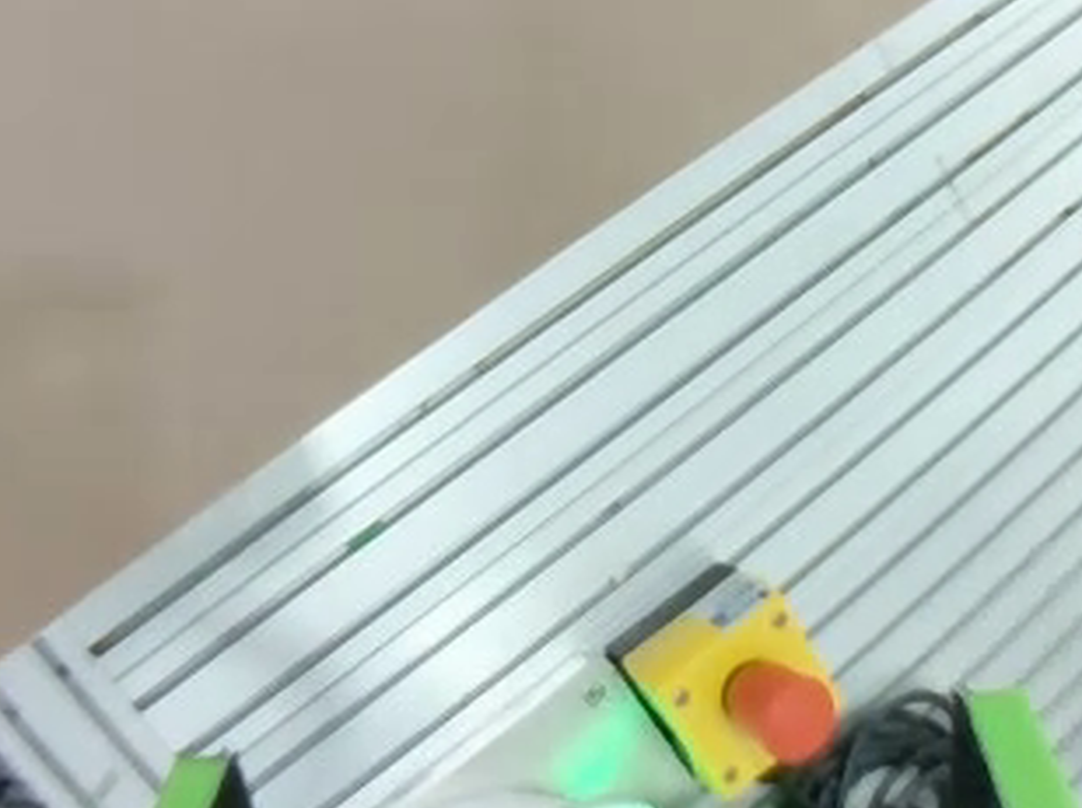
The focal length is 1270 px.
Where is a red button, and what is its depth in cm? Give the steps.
Position in the image: (786, 708)
Endpoints: (739, 666), (828, 746)
Apparent size = sqrt((828 - 739)^2 + (746 - 666)^2) = 120 px
Real size: about 5.2 cm
Distance = focal length * real size / apparent size = 1270 * 5.2 / 120 = 55.0 cm
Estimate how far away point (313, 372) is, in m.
0.390
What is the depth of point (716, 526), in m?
0.609
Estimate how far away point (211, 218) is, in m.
0.372
